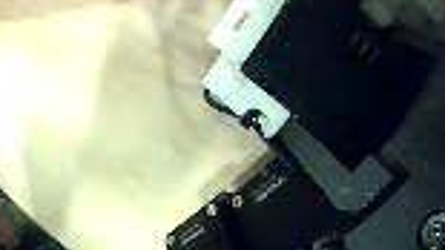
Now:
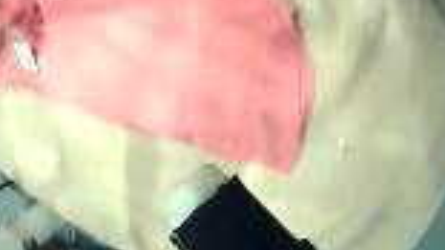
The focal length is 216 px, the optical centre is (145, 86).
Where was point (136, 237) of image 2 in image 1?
[47, 201]
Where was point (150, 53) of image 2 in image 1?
out of view
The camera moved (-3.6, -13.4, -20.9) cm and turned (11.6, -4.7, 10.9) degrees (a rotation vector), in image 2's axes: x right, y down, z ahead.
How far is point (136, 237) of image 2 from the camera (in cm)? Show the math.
In image 1: (47, 201)
Lens distortion: too large to triangulate
Depth by eye ≈ 37.0 cm
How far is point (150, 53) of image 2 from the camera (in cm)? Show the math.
In image 1: out of view, so can't triangulate
Depth by eye ≈ 28.5 cm
